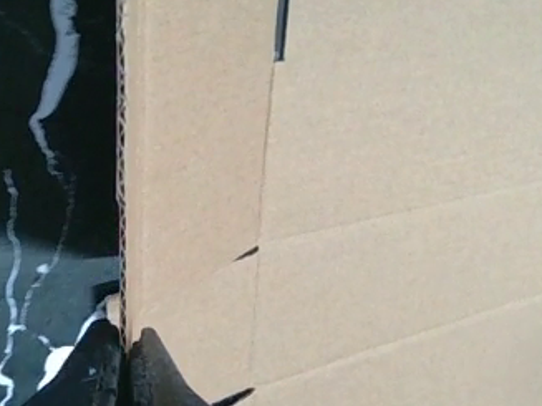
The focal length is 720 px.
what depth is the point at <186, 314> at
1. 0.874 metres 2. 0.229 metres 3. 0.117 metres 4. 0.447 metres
2.
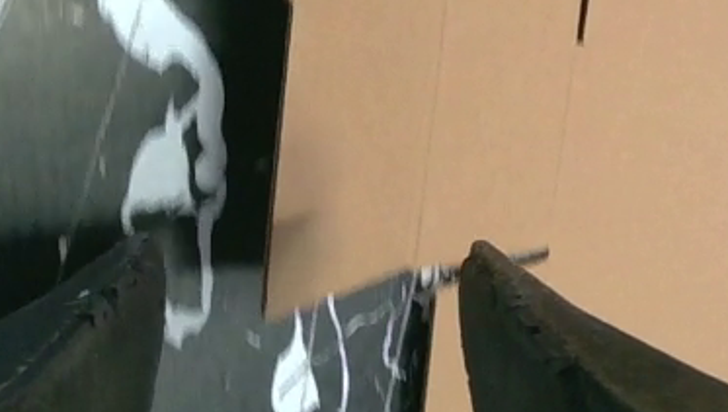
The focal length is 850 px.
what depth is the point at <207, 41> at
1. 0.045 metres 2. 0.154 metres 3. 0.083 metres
2.
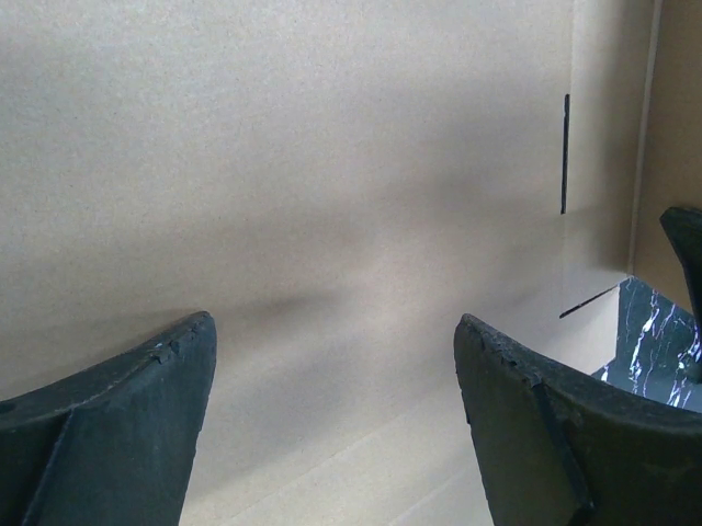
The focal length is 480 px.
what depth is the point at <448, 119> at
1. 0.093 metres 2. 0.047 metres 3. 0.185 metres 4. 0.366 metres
3.
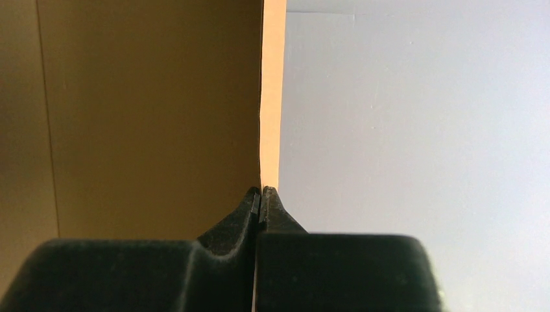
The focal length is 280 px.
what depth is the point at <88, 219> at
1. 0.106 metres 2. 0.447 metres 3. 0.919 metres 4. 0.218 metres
4.
